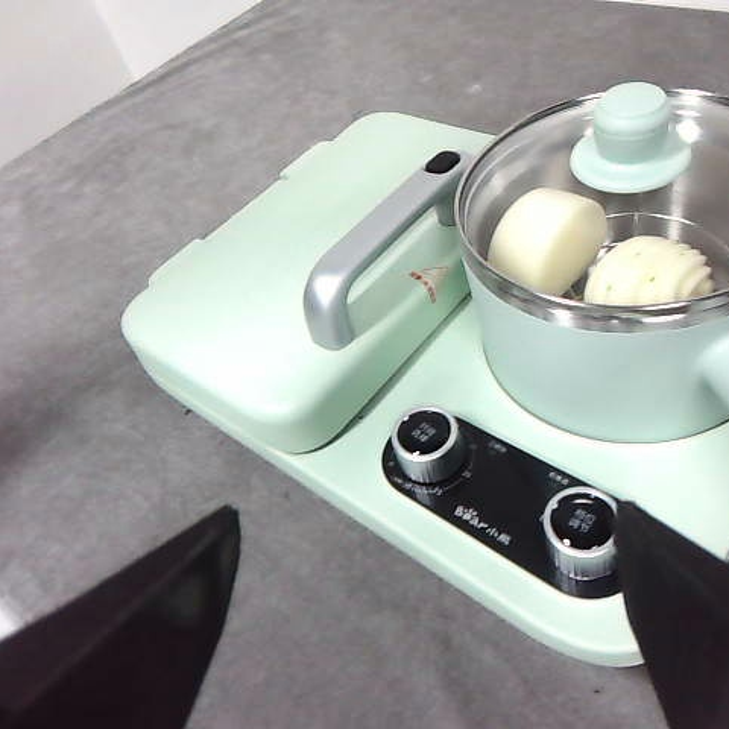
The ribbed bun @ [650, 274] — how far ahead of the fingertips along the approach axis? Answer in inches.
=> around 7.8 in
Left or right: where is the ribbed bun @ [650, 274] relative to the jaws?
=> right
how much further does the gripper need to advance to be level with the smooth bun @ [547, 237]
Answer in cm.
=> around 22.6 cm
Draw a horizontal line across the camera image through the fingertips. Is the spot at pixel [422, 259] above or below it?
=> above
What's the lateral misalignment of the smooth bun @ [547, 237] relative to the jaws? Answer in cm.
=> right by 5.9 cm
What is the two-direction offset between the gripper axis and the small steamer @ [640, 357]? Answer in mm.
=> right by 87 mm, then down by 27 mm
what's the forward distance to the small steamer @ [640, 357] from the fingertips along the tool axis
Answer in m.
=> around 0.157 m
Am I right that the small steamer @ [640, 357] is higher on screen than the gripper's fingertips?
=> yes
